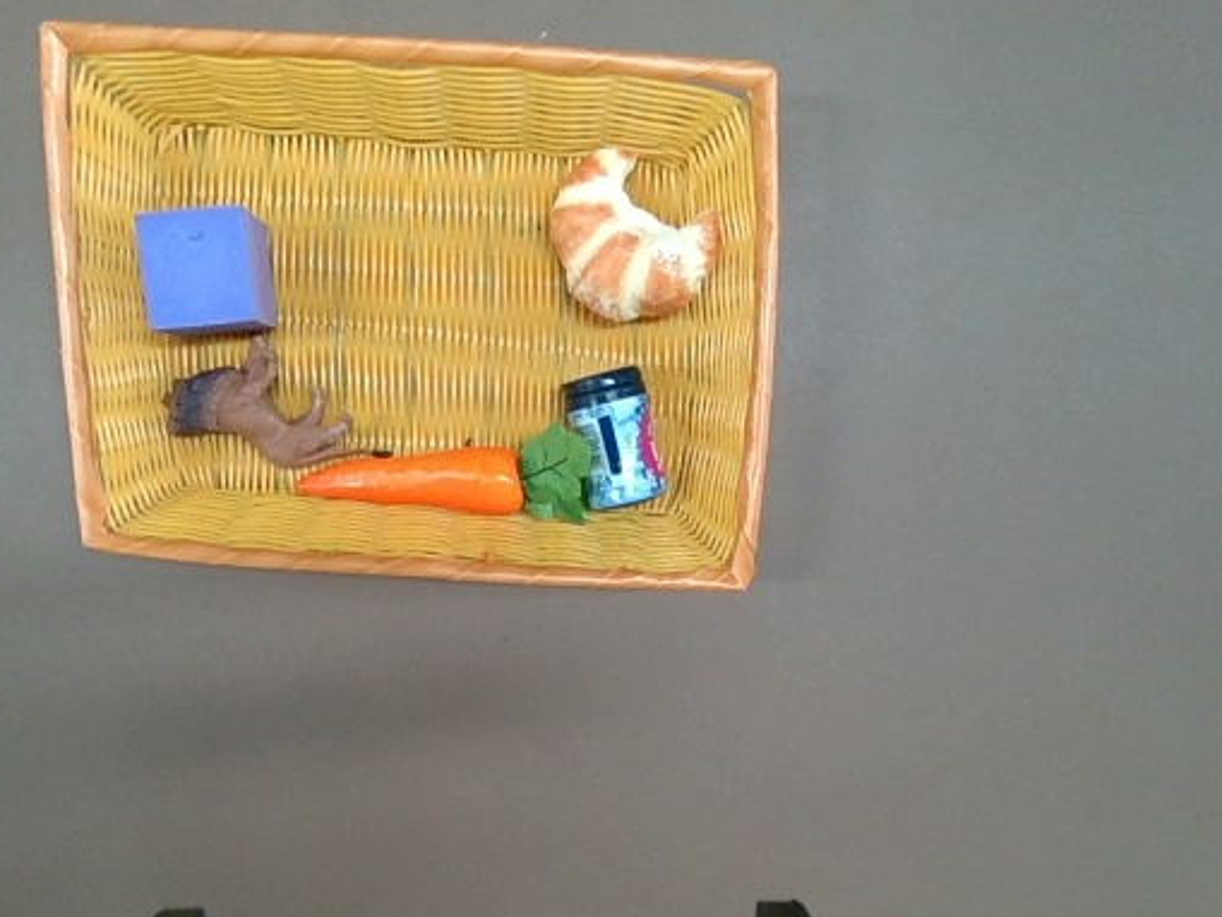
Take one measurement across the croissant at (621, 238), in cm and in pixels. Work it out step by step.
True size ≈ 9.7 cm
Edge pixels: (557, 197), (700, 290)
Size in pixels = √((700 - 557)² + (290 - 197)²) = 171 px
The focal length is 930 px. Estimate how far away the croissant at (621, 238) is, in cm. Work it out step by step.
Depth = focal length × true size / size in pixels = 930 × 9.7 / 171 = 52.8 cm
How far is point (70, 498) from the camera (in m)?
0.595
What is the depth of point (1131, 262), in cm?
56.5
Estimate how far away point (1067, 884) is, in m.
0.635
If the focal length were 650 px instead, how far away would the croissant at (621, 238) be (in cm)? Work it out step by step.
Depth = focal length × true size / size in pixels = 650 × 9.7 / 171 = 36.9 cm
